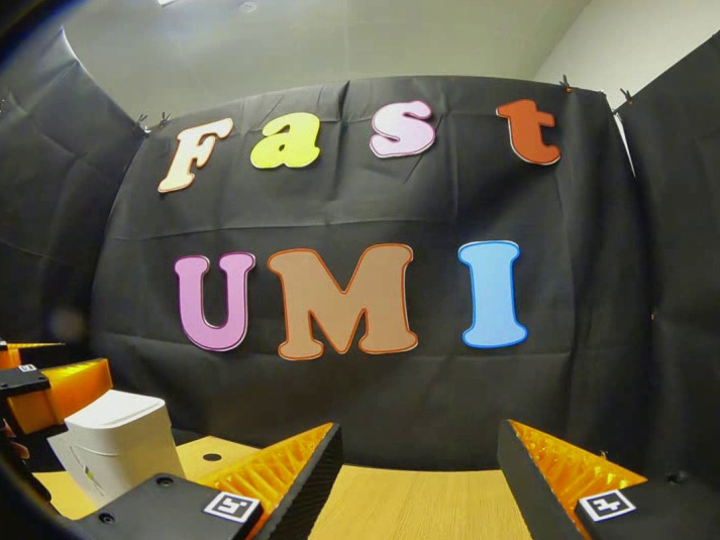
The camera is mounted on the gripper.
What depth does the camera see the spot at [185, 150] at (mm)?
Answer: 976 mm.
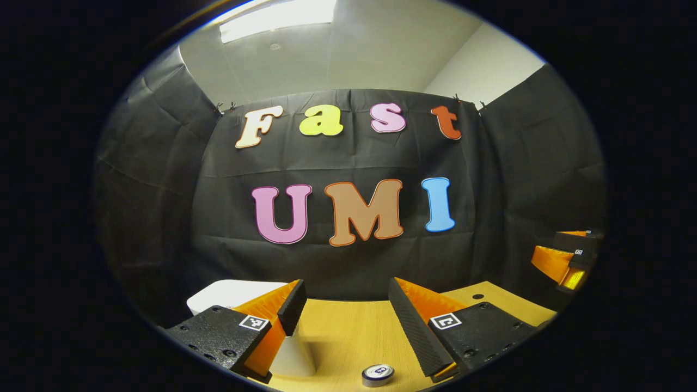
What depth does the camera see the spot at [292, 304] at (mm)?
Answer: 92 mm.
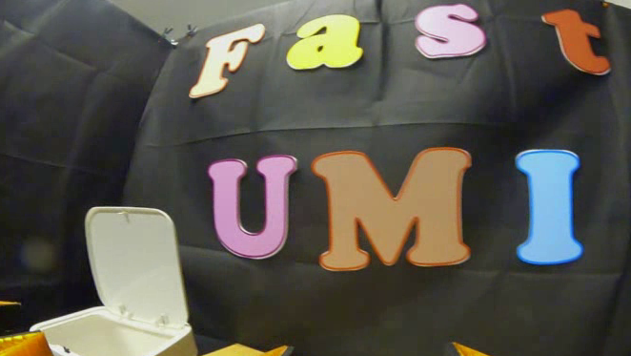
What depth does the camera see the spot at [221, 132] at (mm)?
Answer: 904 mm.
